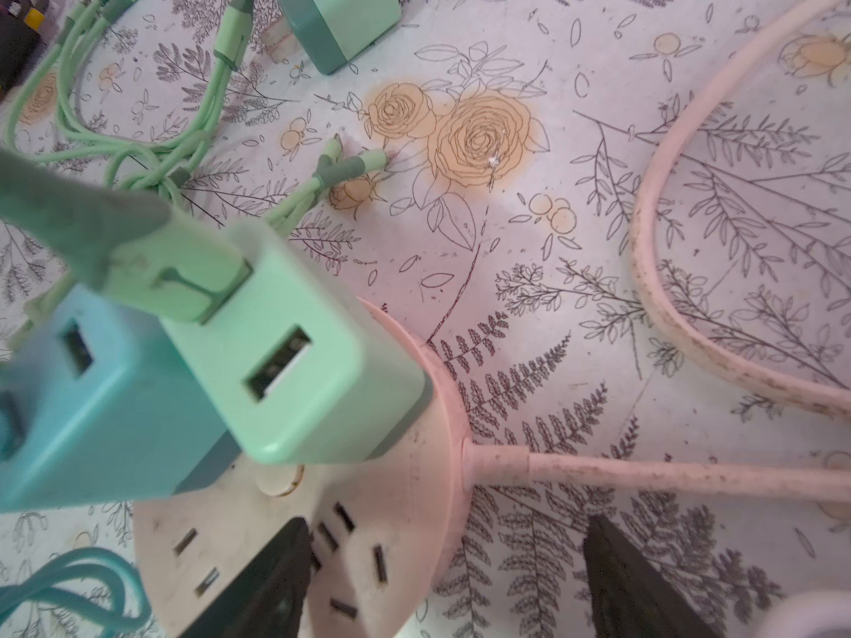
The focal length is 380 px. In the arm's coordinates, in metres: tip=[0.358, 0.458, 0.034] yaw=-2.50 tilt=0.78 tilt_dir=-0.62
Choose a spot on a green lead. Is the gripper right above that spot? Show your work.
Green lead: at (65, 232)
Spot straight below the gripper: (445, 539)
Error right in the picture ≈ -0.031 m
Error up in the picture ≈ 0.048 m
Picture right, in the arm's axes = (cos(yaw), sin(yaw)) = (cos(-2.50), sin(-2.50)) = (-0.801, -0.598)
Picture up, in the arm's axes = (-sin(yaw), cos(yaw)) = (0.598, -0.801)
Move = error right × picture right + error up × picture up = -0.031 × (-0.801, -0.598) + 0.048 × (0.598, -0.801) = (0.054, -0.020) m
Target = tip + move = (0.358, 0.458) + (0.054, -0.020) = (0.412, 0.438) m
Distance to move = √(0.054² + (-0.020)²) = 0.058 m
Lined up (within 0.02 m)? 0.058 ≥ 0.02, so no
